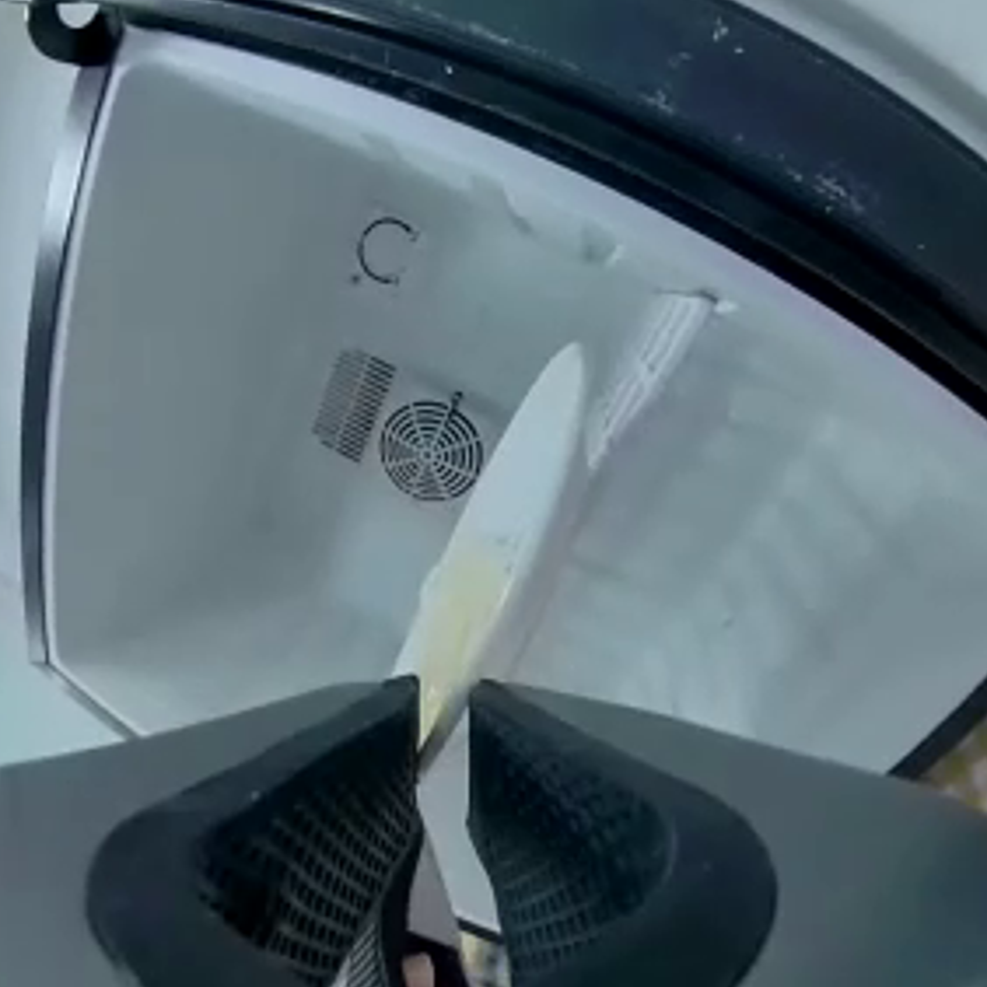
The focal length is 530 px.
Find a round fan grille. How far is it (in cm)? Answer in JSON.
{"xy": [428, 442], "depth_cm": 40.0}
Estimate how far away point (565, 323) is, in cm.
35.3
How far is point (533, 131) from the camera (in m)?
0.137
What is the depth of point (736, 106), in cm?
8.1
